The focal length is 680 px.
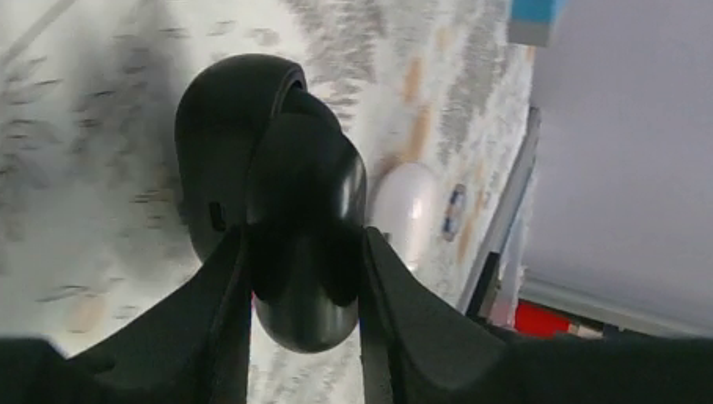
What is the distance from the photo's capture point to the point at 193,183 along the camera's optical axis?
142 mm

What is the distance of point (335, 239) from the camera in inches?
4.99

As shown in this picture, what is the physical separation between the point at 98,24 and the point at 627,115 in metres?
0.722

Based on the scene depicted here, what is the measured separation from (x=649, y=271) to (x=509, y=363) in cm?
93.8

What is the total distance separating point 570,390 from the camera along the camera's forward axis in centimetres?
3.7

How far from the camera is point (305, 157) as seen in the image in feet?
0.394

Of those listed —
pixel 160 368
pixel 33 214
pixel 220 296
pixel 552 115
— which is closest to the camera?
pixel 160 368

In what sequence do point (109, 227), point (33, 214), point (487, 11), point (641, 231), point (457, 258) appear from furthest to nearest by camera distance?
point (641, 231)
point (457, 258)
point (487, 11)
point (109, 227)
point (33, 214)

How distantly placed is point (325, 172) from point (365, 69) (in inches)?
5.71

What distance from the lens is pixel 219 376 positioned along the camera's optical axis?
0.087 metres

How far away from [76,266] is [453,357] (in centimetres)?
8.8

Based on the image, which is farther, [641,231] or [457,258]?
[641,231]

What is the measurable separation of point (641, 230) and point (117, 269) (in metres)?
0.820

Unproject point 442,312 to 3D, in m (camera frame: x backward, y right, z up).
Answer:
(-0.097, 0.012, -0.015)

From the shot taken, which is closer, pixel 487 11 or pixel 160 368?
pixel 160 368

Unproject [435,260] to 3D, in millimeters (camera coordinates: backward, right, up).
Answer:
(-453, 51, -37)

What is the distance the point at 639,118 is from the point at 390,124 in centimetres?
53.9

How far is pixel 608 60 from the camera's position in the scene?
715mm

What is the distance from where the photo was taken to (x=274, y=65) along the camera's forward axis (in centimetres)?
13.4

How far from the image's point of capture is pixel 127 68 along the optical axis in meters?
0.135

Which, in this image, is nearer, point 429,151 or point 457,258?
point 429,151

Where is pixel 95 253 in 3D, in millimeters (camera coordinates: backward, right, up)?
(-140, -55, -11)

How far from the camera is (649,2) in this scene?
25.70 inches
